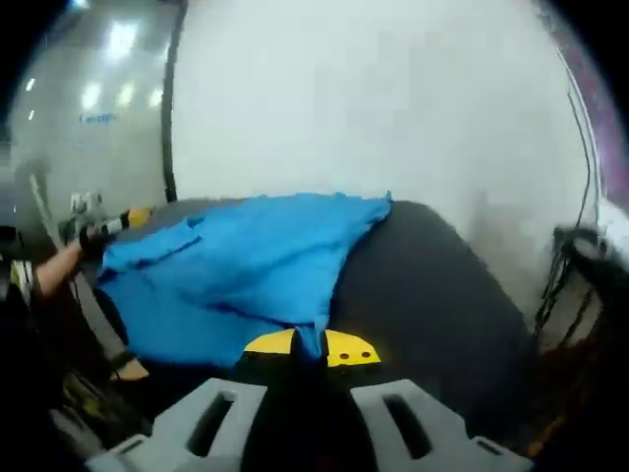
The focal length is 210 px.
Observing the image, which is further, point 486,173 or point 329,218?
point 486,173

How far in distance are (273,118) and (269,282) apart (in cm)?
72.8

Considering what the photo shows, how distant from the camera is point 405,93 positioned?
551 mm

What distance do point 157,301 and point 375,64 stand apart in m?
0.872

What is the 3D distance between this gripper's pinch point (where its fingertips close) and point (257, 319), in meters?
0.058

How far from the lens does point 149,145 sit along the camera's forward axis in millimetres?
821

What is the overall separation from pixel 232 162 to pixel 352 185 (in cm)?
52.1

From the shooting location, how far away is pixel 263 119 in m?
0.718

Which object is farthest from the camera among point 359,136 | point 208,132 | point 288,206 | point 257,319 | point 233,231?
point 208,132

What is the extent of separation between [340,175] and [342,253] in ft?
1.761

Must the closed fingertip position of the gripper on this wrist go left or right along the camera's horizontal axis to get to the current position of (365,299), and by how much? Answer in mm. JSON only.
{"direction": "right", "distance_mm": 36}

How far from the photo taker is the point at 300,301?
0.539 ft

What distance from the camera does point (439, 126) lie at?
1.818 feet

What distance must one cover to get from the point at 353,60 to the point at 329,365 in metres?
0.858

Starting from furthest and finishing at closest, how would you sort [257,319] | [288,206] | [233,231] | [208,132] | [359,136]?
[208,132], [359,136], [288,206], [233,231], [257,319]

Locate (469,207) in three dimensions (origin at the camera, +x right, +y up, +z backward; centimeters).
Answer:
(58.1, 10.5, -61.3)

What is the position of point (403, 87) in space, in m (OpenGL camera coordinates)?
(0.315, 0.525, -0.542)

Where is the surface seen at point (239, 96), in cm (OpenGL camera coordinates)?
(-32.0, 59.6, -70.1)

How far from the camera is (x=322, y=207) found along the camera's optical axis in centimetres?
49.1

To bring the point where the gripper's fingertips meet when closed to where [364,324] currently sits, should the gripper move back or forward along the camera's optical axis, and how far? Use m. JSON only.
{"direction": "forward", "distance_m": 0.024}

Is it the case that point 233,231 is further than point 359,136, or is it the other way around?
point 359,136

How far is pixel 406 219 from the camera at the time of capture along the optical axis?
443 mm

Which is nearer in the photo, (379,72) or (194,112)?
(379,72)

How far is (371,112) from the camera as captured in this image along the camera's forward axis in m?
0.615

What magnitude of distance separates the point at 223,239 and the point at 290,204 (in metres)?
0.273

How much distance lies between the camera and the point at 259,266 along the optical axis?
0.715 ft

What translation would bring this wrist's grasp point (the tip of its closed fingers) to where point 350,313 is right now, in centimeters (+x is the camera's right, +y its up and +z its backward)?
(1.9, -1.0, -3.8)
